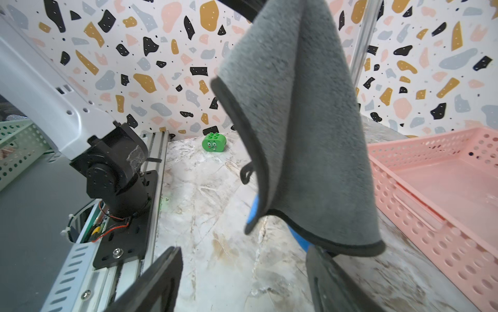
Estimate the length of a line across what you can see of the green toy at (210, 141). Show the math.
Physical size ≈ 6.5 cm
Endpoints: (202, 141), (226, 142)
Size in the image = √((226 − 202)² + (142 − 141)²) = 24 px
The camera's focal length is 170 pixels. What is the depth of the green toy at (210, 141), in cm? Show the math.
Depth = focal length × physical size ÷ size in the image = 170 × 6.5 ÷ 24 = 46.0 cm
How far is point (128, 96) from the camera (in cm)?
52.2
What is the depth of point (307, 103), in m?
0.10
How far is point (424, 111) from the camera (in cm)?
51.2
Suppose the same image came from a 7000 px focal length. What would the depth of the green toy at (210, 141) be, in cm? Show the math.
Depth = focal length × physical size ÷ size in the image = 7000 × 6.5 ÷ 24 = 1895.8 cm
